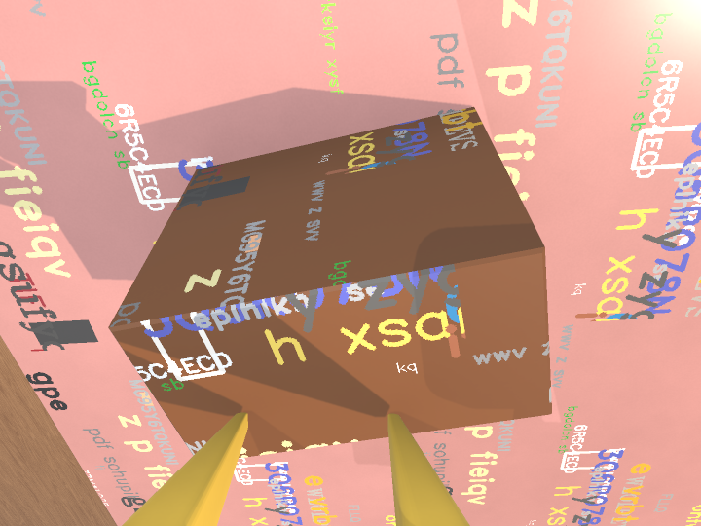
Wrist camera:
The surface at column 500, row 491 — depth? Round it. 30 centimetres
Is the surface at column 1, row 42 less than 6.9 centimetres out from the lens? no
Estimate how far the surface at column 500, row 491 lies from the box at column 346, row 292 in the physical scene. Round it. 24 centimetres
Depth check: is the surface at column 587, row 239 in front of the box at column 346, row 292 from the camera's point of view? no
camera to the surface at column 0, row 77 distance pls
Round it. 17 centimetres
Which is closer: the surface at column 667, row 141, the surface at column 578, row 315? the surface at column 667, row 141
